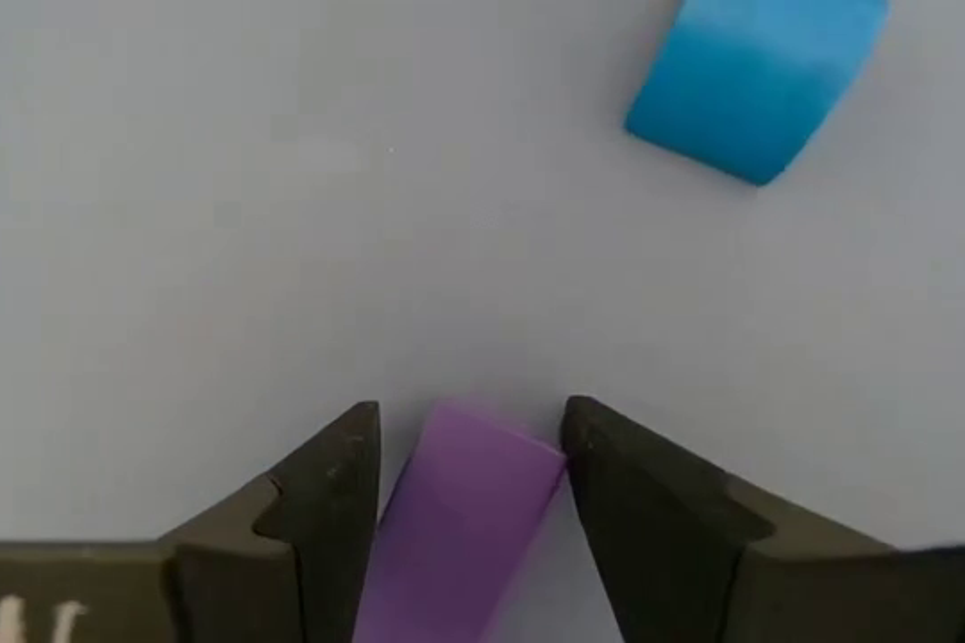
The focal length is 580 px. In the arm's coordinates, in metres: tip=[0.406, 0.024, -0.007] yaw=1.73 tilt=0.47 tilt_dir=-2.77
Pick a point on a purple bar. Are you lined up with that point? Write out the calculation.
Purple bar: pixel (478, 483)
Going straight down, the gripper lands at: (471, 423)
Gap right in the picture ~ 0.001 m
Gap up in the picture ~ -0.009 m
Picture right, in the arm's axes = (cos(yaw), sin(yaw)) = (cos(1.73), sin(1.73)) = (-0.159, 0.987)
Picture up, in the arm's axes = (-sin(yaw), cos(yaw)) = (-0.987, -0.159)
Move = gap right * picture right + gap up * picture up = 0.001 * (-0.159, 0.987) + (-0.009) * (-0.987, -0.159) = (0.009, 0.002) m
Goal = tip + move = (0.406, 0.024) + (0.009, 0.002) = (0.415, 0.026) m
Distance to move = sqrt(0.009**2 + 0.002**2) = 0.009 m
Lined up (within 0.02 m)? 0.009 < 0.02, so yes
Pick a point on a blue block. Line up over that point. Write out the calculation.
Blue block: pixel (756, 68)
Going straight down, the gripper lands at: (471, 423)
Gap right in the picture ~ 0.046 m
Gap up in the picture ~ 0.057 m
Picture right, in the arm's axes = (cos(yaw), sin(yaw)) = (cos(1.73), sin(1.73)) = (-0.159, 0.987)
Picture up, in the arm's axes = (-sin(yaw), cos(yaw)) = (-0.987, -0.159)
Move = gap right * picture right + gap up * picture up = 0.046 * (-0.159, 0.987) + 0.057 * (-0.987, -0.159) = (-0.064, 0.036) m
Goal = tip + move = (0.406, 0.024) + (-0.064, 0.036) = (0.342, 0.060) m
Distance to move = sqrt((-0.064)**2 + 0.036**2) = 0.073 m
Lined up already (within 0.02 m)? 0.073 >= 0.02, so no
